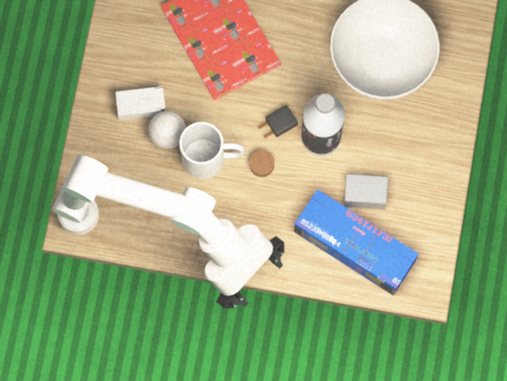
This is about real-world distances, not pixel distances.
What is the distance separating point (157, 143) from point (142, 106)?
0.07 metres

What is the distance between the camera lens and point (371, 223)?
326.2 centimetres

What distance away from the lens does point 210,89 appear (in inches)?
130.22

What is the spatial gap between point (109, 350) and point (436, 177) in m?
0.98

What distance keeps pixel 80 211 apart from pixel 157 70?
331 mm

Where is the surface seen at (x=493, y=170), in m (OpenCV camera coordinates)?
(0.511, -0.043, 4.053)

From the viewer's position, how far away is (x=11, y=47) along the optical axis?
4.12 meters

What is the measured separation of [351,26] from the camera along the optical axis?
3.32m

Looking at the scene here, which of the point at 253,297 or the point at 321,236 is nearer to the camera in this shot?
the point at 321,236

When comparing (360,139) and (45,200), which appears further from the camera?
(45,200)

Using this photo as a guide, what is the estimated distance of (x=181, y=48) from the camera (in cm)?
333.7

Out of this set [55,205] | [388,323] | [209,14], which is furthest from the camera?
[388,323]

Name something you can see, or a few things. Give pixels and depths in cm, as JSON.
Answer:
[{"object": "ball", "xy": [166, 129], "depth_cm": 323.6}, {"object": "block", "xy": [365, 191], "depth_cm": 322.7}]

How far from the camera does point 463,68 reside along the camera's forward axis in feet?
10.92

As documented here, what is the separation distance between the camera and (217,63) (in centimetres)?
331.9

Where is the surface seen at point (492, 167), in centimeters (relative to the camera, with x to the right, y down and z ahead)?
(50.9, -5.0, 405.5)

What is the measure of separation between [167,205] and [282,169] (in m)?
0.39

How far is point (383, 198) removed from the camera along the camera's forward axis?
322.5cm
